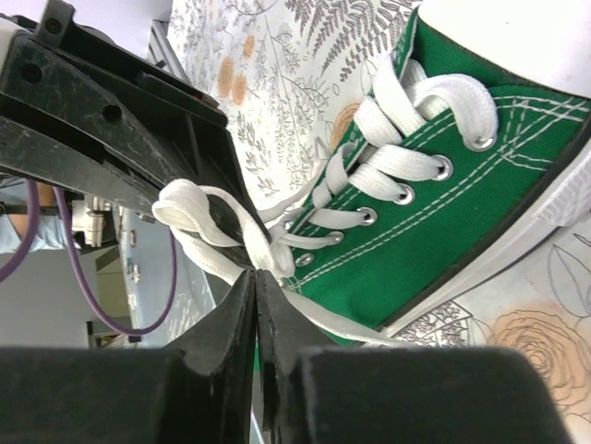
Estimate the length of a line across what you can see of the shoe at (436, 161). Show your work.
Physical size ≈ 8.6 cm
Edges: (375, 75), (511, 265)
Size in pixels = √((511 − 375)² + (265 − 75)²) = 234 px
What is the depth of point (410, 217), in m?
0.155
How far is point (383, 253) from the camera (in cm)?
16.9
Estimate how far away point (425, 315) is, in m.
0.195
